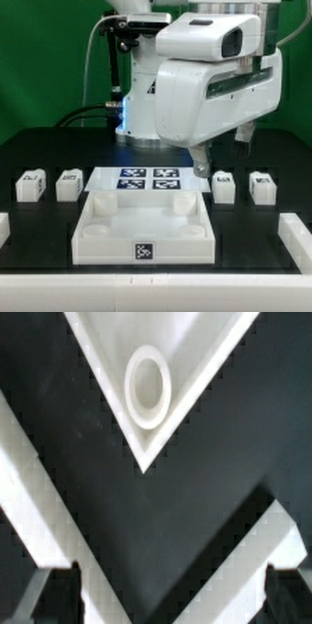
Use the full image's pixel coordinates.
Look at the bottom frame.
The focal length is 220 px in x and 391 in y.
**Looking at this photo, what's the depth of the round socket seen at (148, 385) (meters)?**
0.181 meters

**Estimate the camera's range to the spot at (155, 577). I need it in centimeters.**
21.1 centimeters

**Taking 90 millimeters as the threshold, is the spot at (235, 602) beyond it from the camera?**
yes

